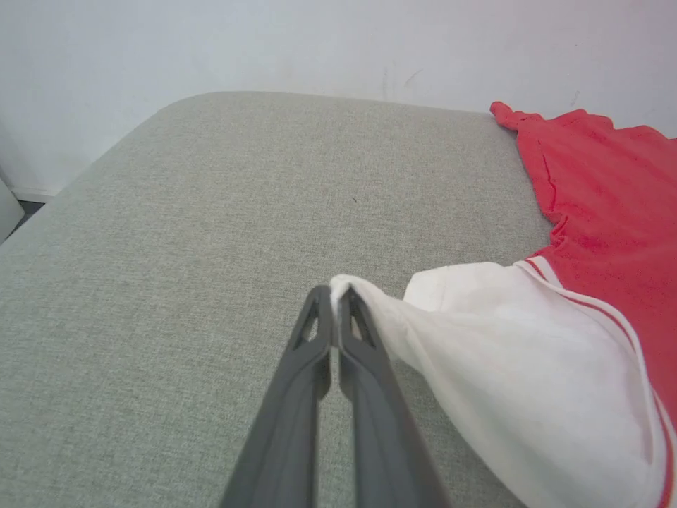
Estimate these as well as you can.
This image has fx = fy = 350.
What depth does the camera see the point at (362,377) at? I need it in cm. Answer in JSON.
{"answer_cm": 7.2}

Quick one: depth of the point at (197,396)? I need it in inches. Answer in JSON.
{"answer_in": 6.2}

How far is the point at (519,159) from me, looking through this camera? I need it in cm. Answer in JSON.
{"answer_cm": 28.8}

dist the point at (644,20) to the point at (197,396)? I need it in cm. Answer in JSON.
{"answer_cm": 60.7}

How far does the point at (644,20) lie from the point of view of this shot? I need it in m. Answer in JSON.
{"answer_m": 0.385}

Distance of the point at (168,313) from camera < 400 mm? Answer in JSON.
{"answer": true}

